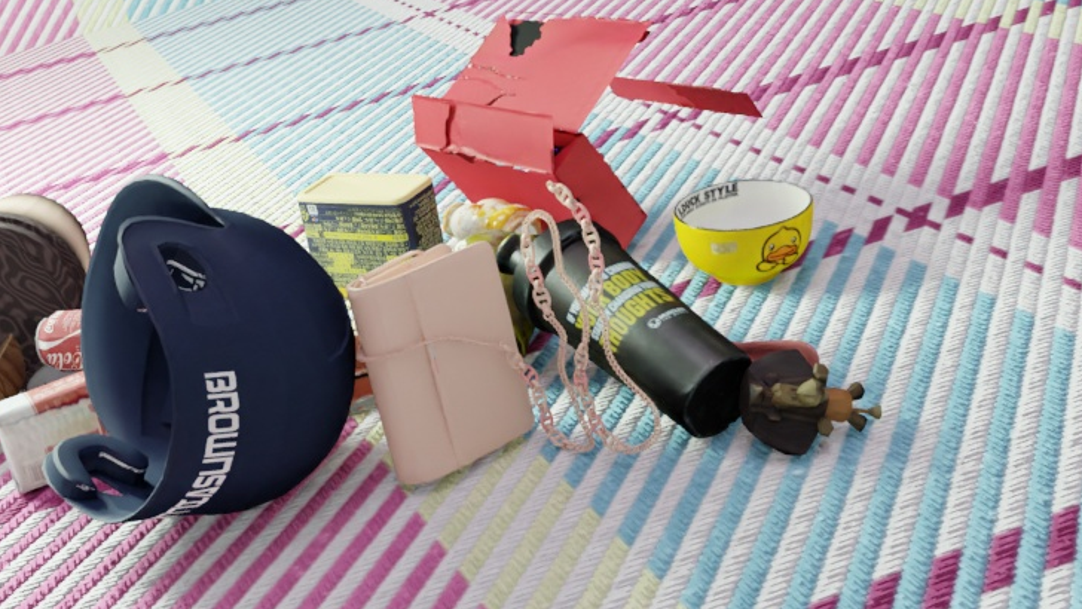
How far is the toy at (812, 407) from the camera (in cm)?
93.9
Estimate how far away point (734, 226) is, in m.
1.157
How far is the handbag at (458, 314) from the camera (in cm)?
94.7
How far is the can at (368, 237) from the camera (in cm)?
132.7
